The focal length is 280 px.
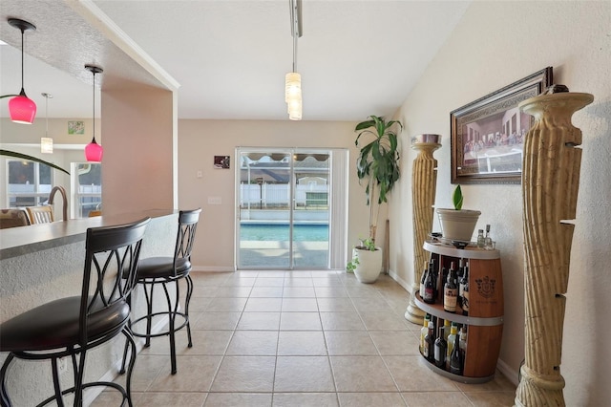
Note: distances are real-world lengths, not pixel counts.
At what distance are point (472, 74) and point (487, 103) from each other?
1.26 ft

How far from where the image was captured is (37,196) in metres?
5.78

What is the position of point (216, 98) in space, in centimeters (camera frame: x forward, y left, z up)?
(373, 118, 138)

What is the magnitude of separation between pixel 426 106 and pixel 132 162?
316 centimetres

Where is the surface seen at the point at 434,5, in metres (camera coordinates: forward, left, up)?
(2.35, -1.08, 1.65)

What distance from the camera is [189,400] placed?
5.51 ft

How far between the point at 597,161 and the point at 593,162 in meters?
0.02

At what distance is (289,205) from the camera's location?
4539 millimetres

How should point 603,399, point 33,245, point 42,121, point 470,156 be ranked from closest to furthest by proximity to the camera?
1. point 33,245
2. point 603,399
3. point 470,156
4. point 42,121

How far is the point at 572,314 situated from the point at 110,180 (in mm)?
3715

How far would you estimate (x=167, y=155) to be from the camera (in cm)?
281

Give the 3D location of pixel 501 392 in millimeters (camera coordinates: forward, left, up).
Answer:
(1795, -1244, -1196)

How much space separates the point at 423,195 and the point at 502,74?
3.56 feet

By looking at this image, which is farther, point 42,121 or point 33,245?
point 42,121

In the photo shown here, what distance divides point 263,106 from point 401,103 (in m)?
1.89

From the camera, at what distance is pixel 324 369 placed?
1.99 meters

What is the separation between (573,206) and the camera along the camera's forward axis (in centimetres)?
131

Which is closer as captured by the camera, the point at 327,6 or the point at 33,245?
the point at 33,245

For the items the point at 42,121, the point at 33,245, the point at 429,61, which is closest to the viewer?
the point at 33,245

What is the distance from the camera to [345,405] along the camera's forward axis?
1.66 metres

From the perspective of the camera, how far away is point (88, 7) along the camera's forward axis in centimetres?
171

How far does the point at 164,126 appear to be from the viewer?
2.80 m

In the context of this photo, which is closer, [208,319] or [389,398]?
[389,398]
